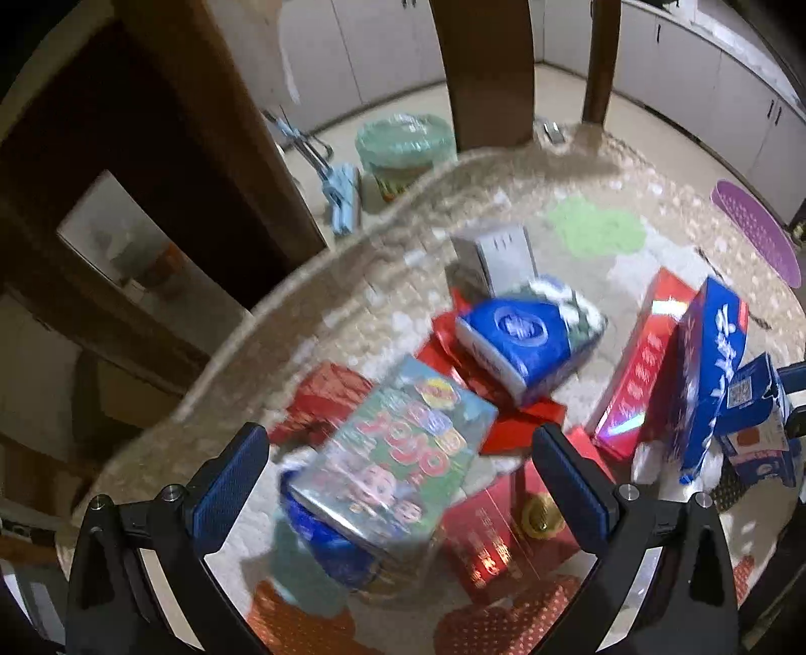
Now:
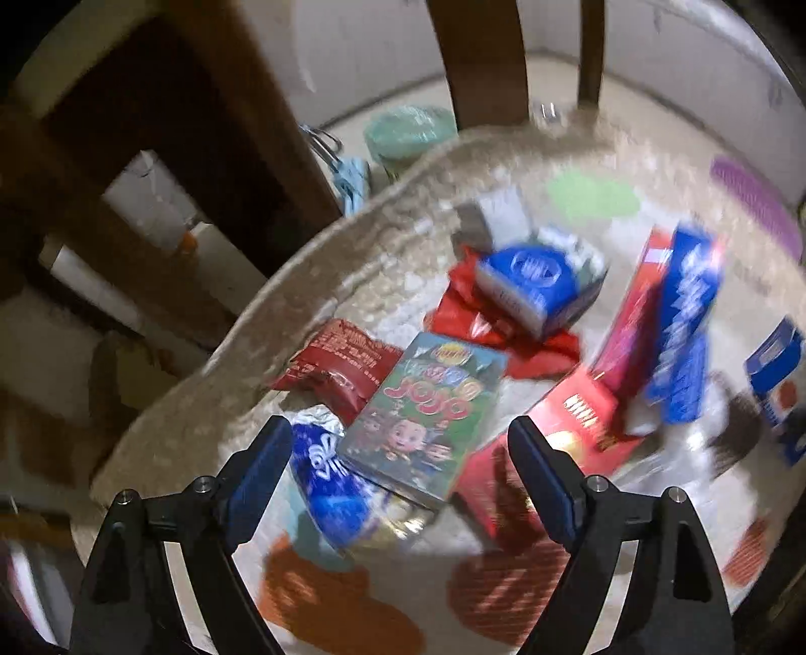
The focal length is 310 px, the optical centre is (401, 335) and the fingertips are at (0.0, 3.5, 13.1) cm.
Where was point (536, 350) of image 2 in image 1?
[516, 418]
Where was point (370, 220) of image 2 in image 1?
[355, 253]
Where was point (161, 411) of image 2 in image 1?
[137, 452]
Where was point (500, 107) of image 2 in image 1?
[504, 123]
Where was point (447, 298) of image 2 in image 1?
[429, 347]
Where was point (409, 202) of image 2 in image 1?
[400, 231]
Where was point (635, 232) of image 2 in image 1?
[640, 269]
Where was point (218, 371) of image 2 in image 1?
[192, 417]
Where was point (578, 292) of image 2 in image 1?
[571, 351]
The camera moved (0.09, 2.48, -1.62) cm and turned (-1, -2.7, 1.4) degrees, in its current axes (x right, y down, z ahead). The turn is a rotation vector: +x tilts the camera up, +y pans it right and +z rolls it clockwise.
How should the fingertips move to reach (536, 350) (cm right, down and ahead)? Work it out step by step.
In image 1: (516, 418)
Lens distortion: too large to triangulate
Estimated depth ≈ 16.6 cm
Right of the camera ≈ 7.7 cm
Down from the camera ≈ 0.9 cm
Offset = (right, down, depth) - fingertips = (7.7, 0.9, 16.6) - (0.0, 3.5, 13.1) = (7.7, -2.6, 3.5) cm
Is that point where the fingertips would close? no
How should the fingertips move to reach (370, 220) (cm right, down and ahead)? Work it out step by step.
In image 1: (355, 253)
Lens distortion: too large to triangulate
Estimated depth ≈ 19.6 cm
Right of the camera ≈ -2.1 cm
Down from the camera ≈ -7.6 cm
Offset = (right, down, depth) - fingertips = (-2.1, -7.6, 19.6) - (0.0, 3.5, 13.1) = (-2.1, -11.1, 6.5) cm
Is that point where the fingertips would close? no
